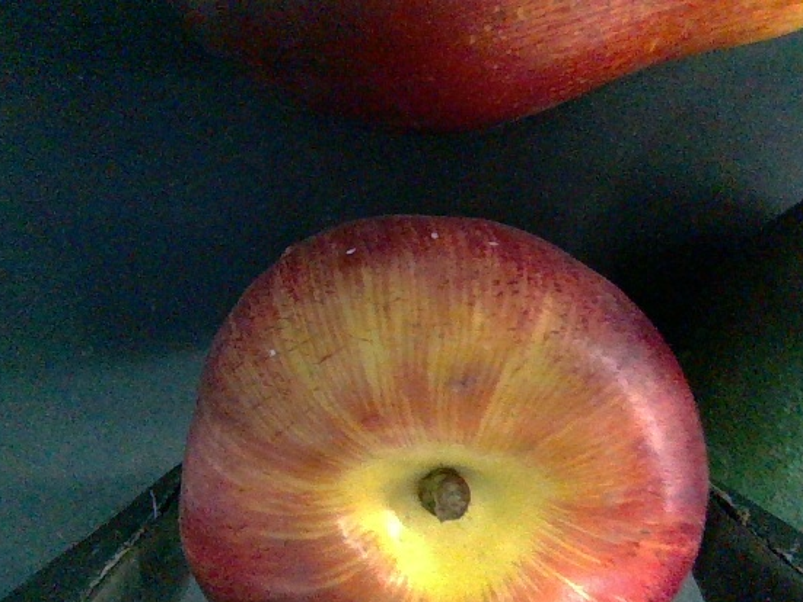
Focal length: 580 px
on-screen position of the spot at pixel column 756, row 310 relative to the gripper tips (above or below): Above
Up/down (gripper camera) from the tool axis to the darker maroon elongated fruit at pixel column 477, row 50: Up
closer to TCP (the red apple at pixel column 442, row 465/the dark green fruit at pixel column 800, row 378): The red apple
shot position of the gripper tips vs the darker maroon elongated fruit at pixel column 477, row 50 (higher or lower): Lower
